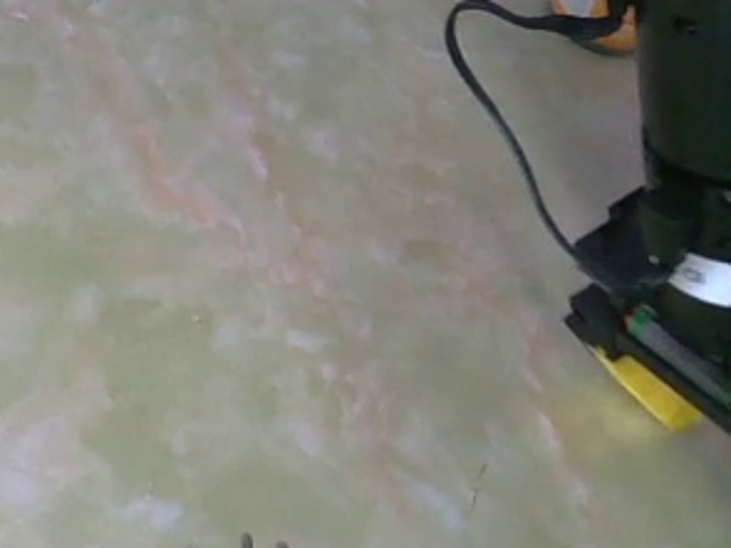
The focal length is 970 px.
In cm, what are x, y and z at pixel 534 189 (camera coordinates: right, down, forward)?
(6.9, -3.5, 41.9)

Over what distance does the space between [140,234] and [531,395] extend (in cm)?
15.6

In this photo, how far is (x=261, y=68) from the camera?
0.42 meters

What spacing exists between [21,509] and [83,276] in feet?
0.29

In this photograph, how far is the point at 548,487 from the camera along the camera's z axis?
341mm

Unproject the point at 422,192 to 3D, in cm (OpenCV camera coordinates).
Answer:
(2.2, -3.3, 40.4)

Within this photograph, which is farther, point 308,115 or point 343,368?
point 308,115

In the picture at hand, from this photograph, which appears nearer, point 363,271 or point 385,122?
point 363,271

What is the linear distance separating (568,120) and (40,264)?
0.24 metres

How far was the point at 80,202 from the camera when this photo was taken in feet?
1.17

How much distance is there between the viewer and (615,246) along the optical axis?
30.4 cm

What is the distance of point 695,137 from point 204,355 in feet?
0.58

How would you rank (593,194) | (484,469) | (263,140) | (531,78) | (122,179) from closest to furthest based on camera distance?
(484,469) < (122,179) < (263,140) < (593,194) < (531,78)

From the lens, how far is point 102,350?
32.2cm

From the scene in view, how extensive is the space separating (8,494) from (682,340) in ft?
0.66

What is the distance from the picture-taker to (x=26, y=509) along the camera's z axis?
0.933ft

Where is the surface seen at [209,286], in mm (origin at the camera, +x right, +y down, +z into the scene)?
(-57, 5, 349)

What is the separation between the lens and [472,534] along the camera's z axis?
32.3cm

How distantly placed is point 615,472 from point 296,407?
116 mm

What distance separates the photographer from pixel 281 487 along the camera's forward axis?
1.027ft

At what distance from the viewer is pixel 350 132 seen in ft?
1.35

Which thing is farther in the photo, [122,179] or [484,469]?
[122,179]

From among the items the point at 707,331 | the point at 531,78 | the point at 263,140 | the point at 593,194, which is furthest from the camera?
the point at 531,78
